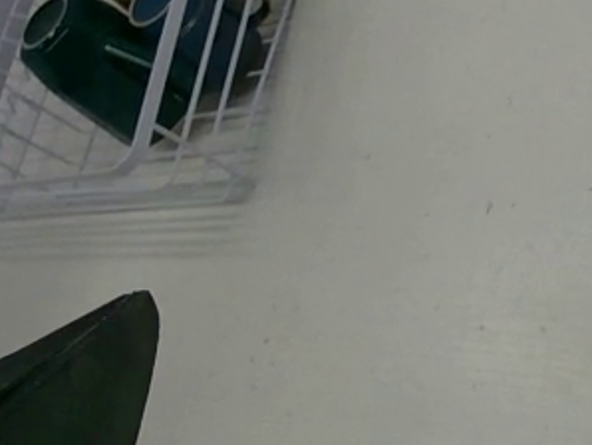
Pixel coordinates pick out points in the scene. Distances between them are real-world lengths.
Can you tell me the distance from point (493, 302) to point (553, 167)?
7.8cm

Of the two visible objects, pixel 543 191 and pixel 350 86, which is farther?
pixel 350 86

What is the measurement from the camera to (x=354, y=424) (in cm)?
43.4

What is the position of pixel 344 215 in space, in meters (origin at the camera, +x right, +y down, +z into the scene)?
(0.031, -0.005, 0.489)

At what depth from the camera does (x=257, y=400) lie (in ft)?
1.60

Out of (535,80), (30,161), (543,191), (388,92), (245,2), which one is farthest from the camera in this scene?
(30,161)

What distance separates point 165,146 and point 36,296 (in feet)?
0.59

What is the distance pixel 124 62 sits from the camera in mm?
561

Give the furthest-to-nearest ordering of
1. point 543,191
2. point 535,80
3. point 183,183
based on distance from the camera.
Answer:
point 183,183 > point 535,80 > point 543,191

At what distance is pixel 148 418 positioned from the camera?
0.55 meters

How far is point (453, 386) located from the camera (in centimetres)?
40.0

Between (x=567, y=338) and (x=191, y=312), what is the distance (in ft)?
0.91

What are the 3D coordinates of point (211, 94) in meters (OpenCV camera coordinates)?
(-0.061, -0.095, 0.584)

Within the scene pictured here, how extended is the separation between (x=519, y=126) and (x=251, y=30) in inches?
9.31

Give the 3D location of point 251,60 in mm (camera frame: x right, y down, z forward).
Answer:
(-32, -121, 588)

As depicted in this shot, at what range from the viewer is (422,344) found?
421 millimetres

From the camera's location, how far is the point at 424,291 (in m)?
0.43

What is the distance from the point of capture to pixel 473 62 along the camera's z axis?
459mm

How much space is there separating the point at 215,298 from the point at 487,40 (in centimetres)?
24.9

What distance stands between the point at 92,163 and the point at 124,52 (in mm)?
178

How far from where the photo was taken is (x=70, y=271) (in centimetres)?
67.8

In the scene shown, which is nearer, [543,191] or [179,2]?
[543,191]

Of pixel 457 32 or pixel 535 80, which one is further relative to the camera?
pixel 457 32
